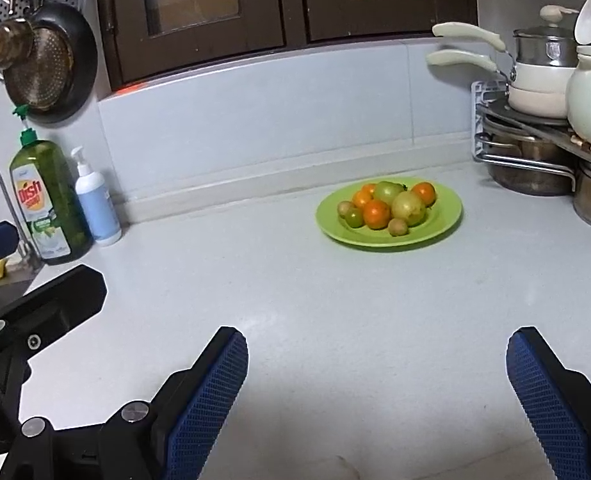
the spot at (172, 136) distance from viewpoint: 27.6 in
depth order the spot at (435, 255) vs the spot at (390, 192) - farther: The spot at (390, 192)
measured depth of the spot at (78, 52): 22.4 in
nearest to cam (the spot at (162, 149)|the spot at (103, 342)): The spot at (103, 342)
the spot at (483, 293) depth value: 15.9 in
